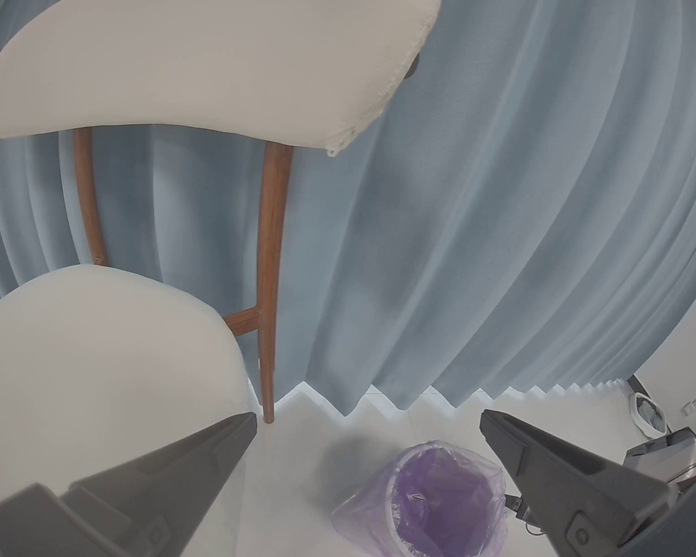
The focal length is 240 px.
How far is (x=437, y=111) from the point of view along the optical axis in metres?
0.257

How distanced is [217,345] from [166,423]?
90mm

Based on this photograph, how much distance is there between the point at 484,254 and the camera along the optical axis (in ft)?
1.265

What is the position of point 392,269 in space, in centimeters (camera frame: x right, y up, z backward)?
(6.9, 1.4, -36.9)

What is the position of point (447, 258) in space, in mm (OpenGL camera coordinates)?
(187, 39, -432)

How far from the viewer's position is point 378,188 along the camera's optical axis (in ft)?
1.126

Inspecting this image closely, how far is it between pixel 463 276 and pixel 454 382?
1.363 feet

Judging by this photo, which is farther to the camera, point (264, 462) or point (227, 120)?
point (264, 462)

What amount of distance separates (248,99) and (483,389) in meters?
0.988

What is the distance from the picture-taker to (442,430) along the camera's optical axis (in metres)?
0.616

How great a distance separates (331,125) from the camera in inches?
4.40

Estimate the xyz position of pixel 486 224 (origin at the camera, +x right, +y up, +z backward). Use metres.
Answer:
(0.235, 0.096, -0.372)

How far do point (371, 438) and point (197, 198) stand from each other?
0.666 metres

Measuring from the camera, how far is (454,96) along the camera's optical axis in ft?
0.780

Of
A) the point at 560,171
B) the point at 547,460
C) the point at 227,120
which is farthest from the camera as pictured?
the point at 560,171

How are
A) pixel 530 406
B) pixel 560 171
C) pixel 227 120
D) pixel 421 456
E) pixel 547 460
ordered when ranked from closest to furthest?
pixel 547 460
pixel 227 120
pixel 560 171
pixel 421 456
pixel 530 406

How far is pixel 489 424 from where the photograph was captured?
0.250 ft

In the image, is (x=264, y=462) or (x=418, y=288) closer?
(x=418, y=288)

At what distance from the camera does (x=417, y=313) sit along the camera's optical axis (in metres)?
0.505

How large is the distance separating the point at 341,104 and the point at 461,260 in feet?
1.253

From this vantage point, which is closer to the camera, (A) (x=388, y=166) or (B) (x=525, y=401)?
(A) (x=388, y=166)

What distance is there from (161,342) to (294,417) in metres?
0.484

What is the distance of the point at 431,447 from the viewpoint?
0.351 m
